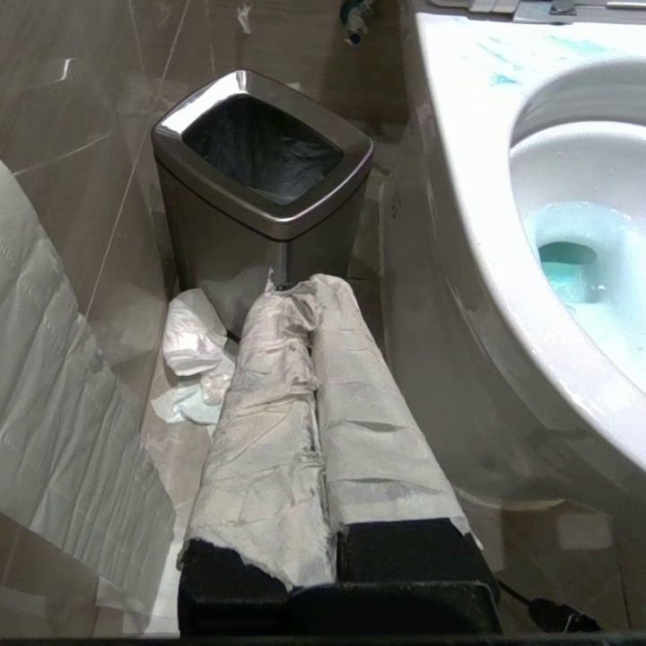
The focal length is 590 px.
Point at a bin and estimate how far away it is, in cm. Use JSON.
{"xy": [262, 158], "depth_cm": 76.8}
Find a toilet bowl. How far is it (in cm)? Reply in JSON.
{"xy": [600, 230], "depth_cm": 64.0}
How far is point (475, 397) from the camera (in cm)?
49.1
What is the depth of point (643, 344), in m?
0.57
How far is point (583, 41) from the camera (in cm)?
54.5
